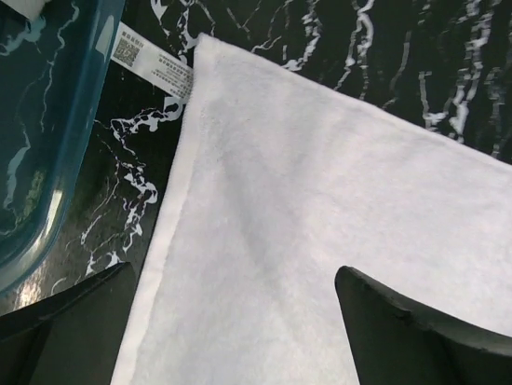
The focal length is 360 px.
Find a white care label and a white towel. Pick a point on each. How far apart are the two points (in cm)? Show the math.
White care label: pixel (136, 53), depth: about 27.0 cm
White towel: pixel (299, 182), depth: about 33.1 cm
Difference across the image: about 15.9 cm
Depth difference = 33.1 - 27.0 = 6.1 cm
Distance = sqrt(difference across the image^2 + depth difference^2) = sqrt(15.9^2 + 6.1^2) = 17.0 cm
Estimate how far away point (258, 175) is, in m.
0.32
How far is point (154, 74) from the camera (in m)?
0.28
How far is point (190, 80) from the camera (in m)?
0.29
